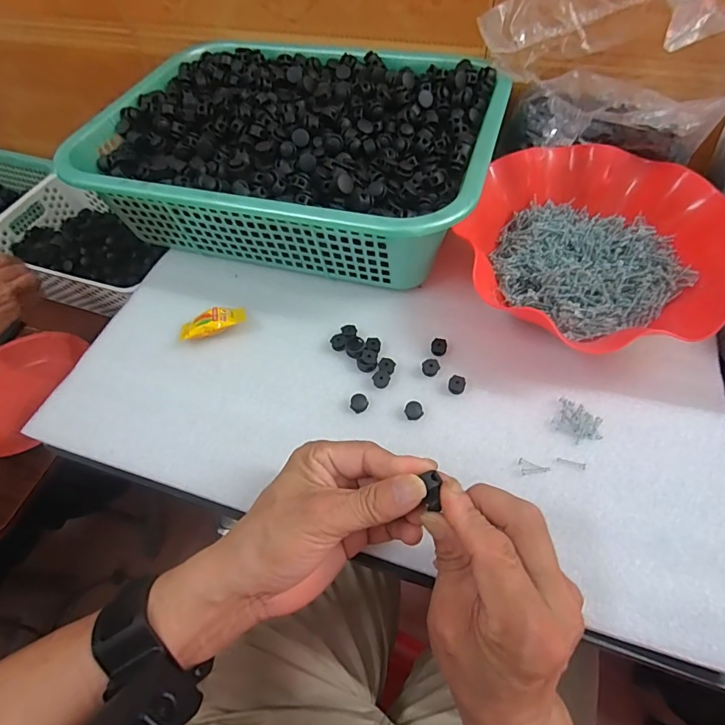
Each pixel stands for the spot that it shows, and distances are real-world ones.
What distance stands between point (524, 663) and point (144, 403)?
323mm

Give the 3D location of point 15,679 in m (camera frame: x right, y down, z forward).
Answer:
(-0.194, 0.177, 0.251)

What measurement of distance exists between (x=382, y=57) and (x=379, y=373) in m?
0.371

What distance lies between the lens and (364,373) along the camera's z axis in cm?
37.6

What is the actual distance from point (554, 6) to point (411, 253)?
275 millimetres

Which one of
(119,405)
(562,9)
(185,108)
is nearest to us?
(119,405)

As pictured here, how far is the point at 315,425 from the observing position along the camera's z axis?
0.354 m

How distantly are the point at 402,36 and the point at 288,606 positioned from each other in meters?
0.564

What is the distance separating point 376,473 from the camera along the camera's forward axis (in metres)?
0.262

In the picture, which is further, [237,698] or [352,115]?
[352,115]

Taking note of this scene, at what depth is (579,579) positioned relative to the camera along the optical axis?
0.929 ft

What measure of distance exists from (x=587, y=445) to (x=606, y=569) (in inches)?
3.28

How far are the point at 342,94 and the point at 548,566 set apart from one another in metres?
0.455

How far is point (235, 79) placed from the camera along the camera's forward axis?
0.505m

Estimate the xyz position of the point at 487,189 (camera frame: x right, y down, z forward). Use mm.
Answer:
(118, -164, 427)

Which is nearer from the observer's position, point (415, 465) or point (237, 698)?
point (415, 465)

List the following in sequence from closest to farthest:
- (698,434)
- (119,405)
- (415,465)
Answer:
(415,465) < (698,434) < (119,405)

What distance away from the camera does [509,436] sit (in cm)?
33.9

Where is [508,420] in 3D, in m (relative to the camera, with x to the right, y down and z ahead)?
(0.112, 0.044, 0.346)

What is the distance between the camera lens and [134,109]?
1.536ft

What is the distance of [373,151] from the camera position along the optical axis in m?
0.423

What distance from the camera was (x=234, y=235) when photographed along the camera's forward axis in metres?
0.416

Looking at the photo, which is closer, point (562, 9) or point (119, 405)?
point (119, 405)
